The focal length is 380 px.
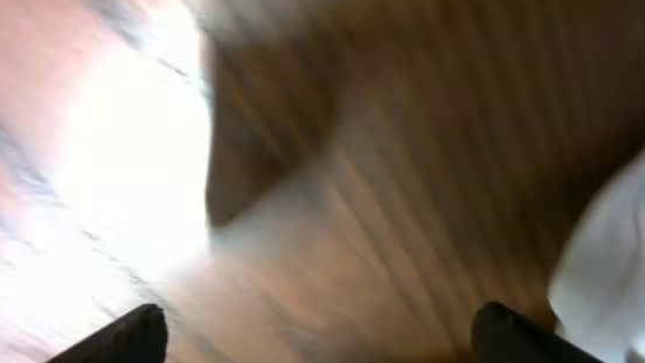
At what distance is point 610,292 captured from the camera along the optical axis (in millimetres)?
118

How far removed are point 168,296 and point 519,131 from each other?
11.5 cm

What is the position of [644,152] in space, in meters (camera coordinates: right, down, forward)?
(0.082, -0.007, 0.097)

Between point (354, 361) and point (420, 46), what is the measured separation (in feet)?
0.37

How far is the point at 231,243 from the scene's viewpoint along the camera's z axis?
0.11m

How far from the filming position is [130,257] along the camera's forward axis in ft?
0.38

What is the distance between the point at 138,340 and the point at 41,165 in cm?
5.5

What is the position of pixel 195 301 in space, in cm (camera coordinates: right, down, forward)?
(-4.2, 4.0, 12.6)

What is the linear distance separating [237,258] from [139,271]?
0.106ft

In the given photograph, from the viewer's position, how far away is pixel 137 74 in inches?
3.44

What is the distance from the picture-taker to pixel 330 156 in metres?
0.10

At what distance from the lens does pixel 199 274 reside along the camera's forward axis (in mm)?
119

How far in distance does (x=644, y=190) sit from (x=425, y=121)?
0.206ft

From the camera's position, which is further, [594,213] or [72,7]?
[594,213]

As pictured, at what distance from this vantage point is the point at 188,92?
90 millimetres

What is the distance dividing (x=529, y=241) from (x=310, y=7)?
0.09 metres

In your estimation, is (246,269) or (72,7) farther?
(246,269)

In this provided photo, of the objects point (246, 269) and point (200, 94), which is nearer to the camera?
point (200, 94)

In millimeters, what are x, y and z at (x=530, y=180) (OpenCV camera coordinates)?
(55, 0, 101)

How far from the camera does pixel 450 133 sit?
94mm

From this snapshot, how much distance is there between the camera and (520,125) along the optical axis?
0.09 m
